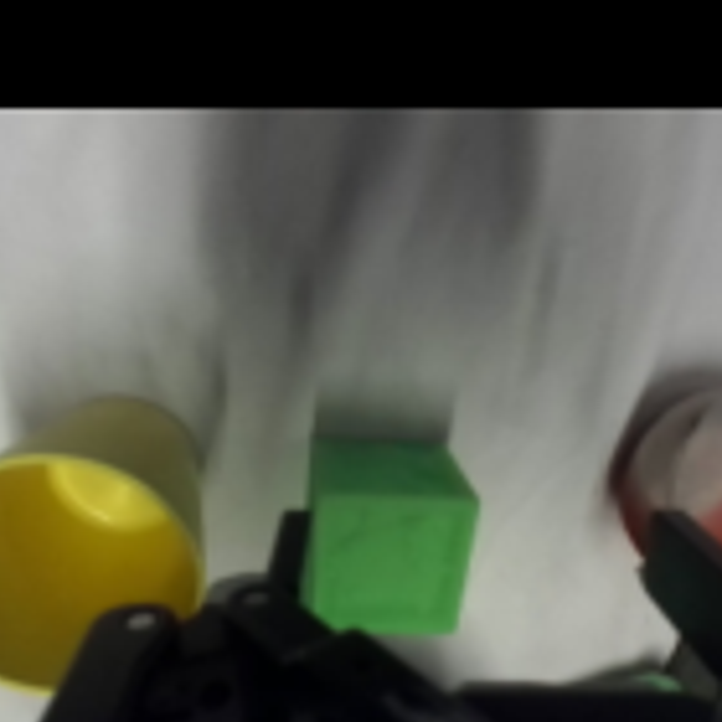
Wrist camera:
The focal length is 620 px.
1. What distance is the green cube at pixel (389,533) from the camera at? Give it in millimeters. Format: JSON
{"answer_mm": 208}
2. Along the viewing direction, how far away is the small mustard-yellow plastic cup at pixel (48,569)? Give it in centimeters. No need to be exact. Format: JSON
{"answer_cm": 22}
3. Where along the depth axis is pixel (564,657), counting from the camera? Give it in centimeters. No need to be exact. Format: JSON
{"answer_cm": 29}
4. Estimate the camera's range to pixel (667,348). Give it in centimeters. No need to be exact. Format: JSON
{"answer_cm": 25}
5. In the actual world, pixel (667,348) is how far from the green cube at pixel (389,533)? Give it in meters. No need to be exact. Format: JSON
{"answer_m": 0.14}
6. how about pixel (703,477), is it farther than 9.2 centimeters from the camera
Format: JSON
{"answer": true}
